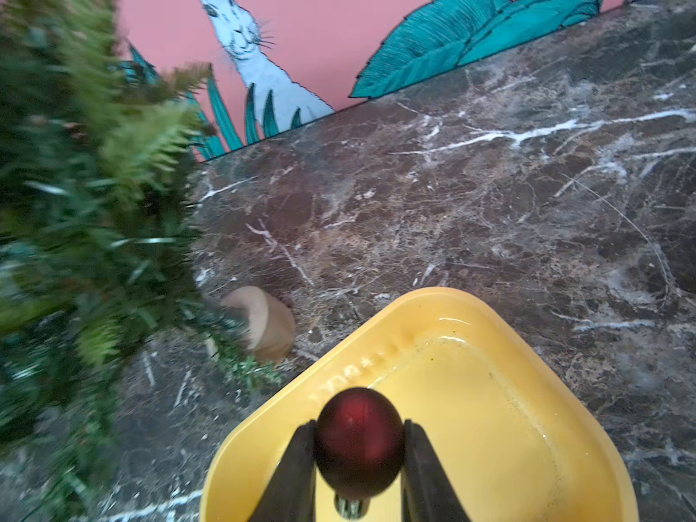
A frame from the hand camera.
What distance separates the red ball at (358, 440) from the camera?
7.7 cm
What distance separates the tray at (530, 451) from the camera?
19.2 cm
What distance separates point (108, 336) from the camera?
14.2 cm
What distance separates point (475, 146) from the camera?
33.1 cm
